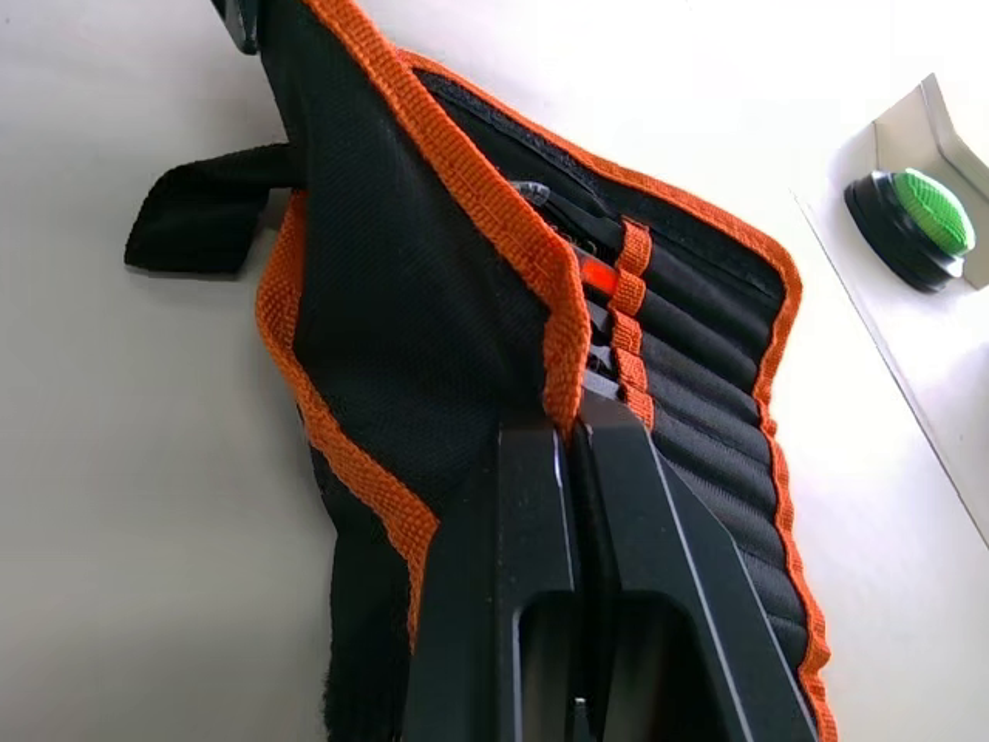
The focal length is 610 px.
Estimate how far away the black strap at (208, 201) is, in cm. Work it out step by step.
Actual size ≈ 2.4 cm
Edge pixels: (199, 161), (225, 272)
Apparent size = √((225 - 199)² + (272 - 161)²) = 114 px
Distance = focal length × actual size / apparent size = 610 × 2.4 / 114 = 12.8 cm
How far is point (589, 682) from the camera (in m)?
0.062
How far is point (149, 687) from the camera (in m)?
0.087
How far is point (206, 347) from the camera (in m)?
0.118
